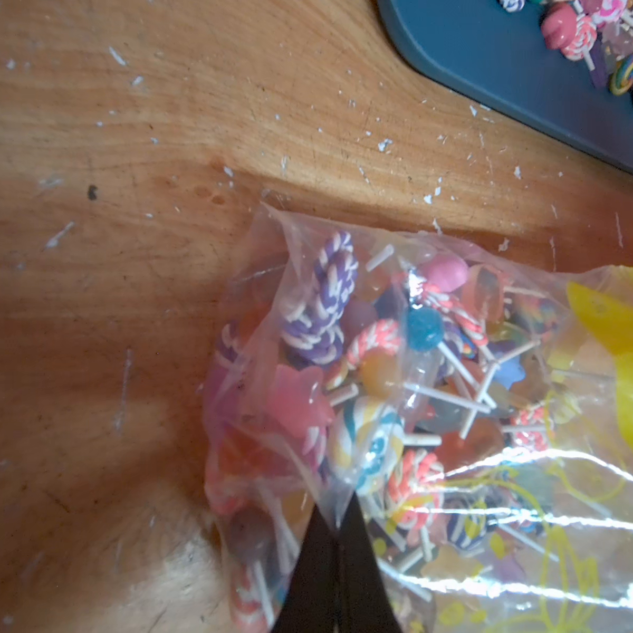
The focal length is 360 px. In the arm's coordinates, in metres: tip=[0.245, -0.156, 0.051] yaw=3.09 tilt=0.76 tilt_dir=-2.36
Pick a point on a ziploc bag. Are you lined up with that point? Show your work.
Ziploc bag: at (520, 407)
Spot straight below the gripper: (274, 462)
Error right in the image ≈ 0.065 m
Error up in the image ≈ 0.019 m
Image right, in the arm's axes = (cos(yaw), sin(yaw)) = (cos(3.09), sin(3.09)) = (-0.999, 0.052)
Image up, in the arm's axes = (-sin(yaw), cos(yaw)) = (-0.052, -0.999)
Move = error right × image right + error up × image up = 0.065 × (-0.999, 0.052) + 0.019 × (-0.052, -0.999) = (-0.066, -0.016) m
New position = tip + move = (0.245, -0.156) + (-0.066, -0.016) = (0.179, -0.172) m
Length of the move = √((-0.066)² + (-0.016)²) = 0.068 m
Lined up (within 0.02 m)? 0.068 ≥ 0.02, so no
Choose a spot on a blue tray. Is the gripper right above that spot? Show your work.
Blue tray: at (471, 45)
Spot straight below the gripper: (274, 462)
Error right in the image ≈ 0.104 m
Error up in the image ≈ 0.183 m
Image right, in the arm's axes = (cos(yaw), sin(yaw)) = (cos(3.09), sin(3.09)) = (-0.999, 0.052)
Image up, in the arm's axes = (-sin(yaw), cos(yaw)) = (-0.052, -0.999)
Move = error right × image right + error up × image up = 0.104 × (-0.999, 0.052) + 0.183 × (-0.052, -0.999) = (-0.113, -0.177) m
New position = tip + move = (0.245, -0.156) + (-0.113, -0.177) = (0.132, -0.333) m
Length of the move = √((-0.113)² + (-0.177)²) = 0.210 m
Lined up (within 0.02 m)? 0.210 ≥ 0.02, so no
